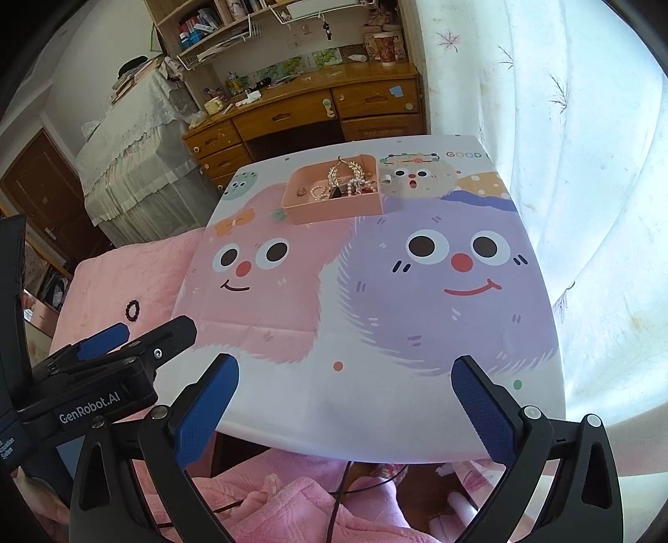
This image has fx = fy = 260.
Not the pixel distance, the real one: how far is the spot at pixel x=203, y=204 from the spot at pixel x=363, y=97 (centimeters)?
113.1 cm

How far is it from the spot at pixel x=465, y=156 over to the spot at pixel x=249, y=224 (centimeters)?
49.9 cm

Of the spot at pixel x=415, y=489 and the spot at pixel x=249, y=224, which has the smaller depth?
The spot at pixel x=249, y=224

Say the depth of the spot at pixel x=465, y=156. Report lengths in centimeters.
47.3 cm

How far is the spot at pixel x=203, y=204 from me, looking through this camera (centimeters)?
136.5 cm

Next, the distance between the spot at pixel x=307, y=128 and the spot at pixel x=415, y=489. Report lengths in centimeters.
158.7 cm

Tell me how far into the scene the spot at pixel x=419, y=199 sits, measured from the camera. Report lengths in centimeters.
43.2 cm

